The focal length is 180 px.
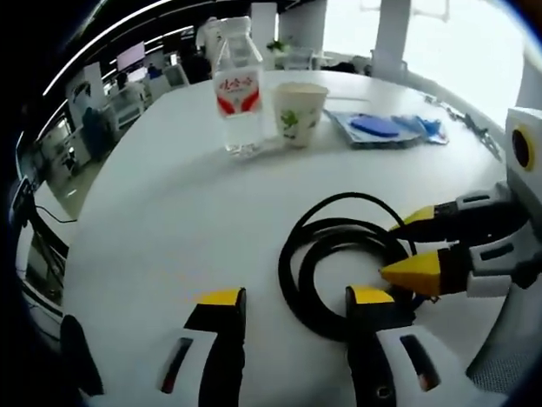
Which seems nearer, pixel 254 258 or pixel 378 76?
pixel 254 258

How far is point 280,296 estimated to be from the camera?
0.122 meters

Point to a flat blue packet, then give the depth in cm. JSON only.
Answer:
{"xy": [377, 126], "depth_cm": 27.9}

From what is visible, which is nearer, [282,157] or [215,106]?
[282,157]

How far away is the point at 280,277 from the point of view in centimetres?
12.7

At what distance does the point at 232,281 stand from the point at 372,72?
1.570 m

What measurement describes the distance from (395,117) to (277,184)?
0.346 meters

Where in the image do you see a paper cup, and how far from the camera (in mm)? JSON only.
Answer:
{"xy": [298, 112], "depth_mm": 204}

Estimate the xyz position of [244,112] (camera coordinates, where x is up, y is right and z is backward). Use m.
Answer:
(0.100, -0.031, -0.185)

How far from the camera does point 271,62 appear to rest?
2.460 m

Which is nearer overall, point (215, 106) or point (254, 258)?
point (254, 258)

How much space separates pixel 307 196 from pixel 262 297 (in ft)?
0.357

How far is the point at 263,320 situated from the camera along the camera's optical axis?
110 millimetres

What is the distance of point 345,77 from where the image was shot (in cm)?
72.6

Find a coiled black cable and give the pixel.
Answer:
(330,257)

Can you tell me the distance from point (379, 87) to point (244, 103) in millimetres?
869

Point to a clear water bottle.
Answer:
[238, 88]

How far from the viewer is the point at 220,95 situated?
0.169 m

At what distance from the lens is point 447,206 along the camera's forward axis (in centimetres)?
10.2

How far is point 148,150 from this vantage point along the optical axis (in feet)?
0.957

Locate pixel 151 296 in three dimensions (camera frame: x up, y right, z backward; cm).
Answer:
(-7.8, -10.7, -12.0)
